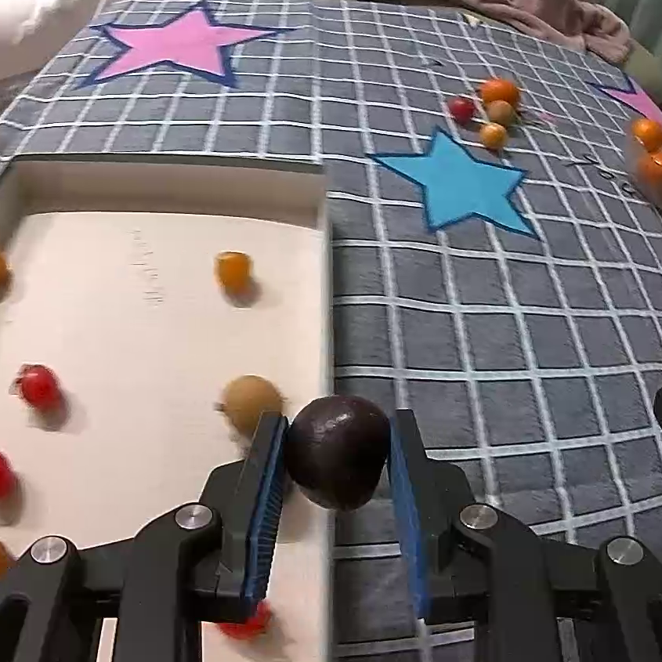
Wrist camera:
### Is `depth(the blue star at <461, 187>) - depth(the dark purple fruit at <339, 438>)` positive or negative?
positive

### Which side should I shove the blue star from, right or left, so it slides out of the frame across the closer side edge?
left

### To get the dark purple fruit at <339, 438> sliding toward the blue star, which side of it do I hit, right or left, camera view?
left

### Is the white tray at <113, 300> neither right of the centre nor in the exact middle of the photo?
yes

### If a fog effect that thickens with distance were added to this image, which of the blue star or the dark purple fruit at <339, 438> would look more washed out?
the blue star

